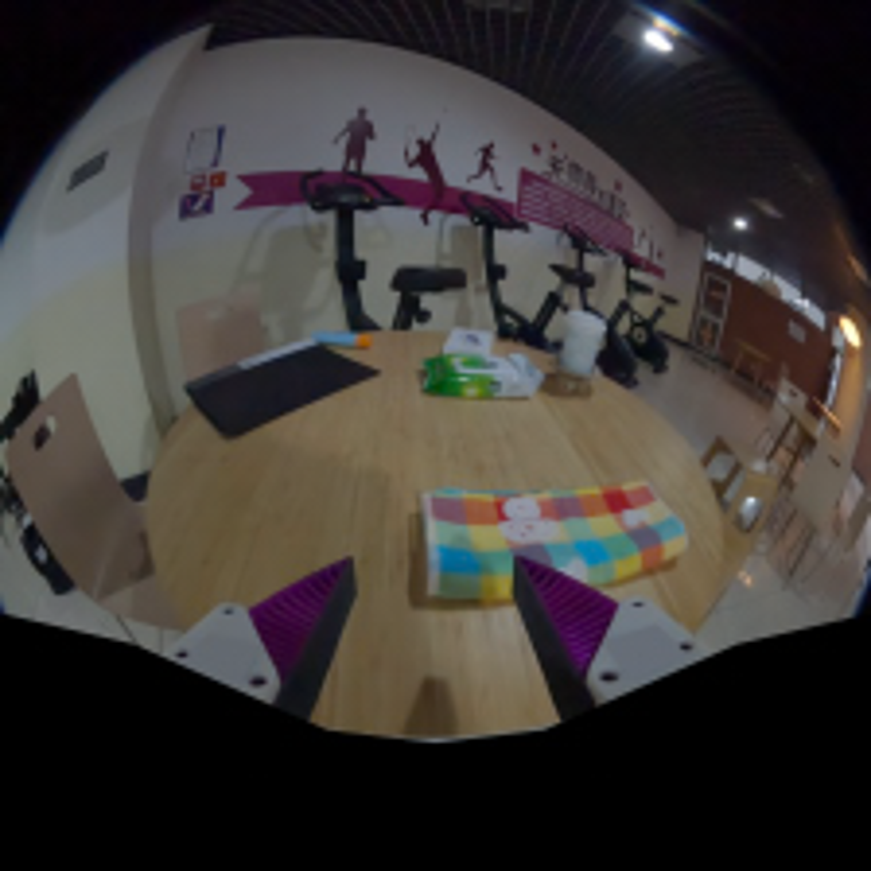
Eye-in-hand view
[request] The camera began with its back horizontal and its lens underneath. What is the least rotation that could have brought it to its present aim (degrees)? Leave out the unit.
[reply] 57
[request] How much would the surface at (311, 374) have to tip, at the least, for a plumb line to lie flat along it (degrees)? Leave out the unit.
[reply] 87
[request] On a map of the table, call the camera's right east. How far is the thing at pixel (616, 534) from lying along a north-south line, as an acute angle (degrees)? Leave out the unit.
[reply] 81
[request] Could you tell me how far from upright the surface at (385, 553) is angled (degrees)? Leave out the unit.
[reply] 90
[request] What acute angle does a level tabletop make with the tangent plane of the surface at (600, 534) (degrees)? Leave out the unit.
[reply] 4
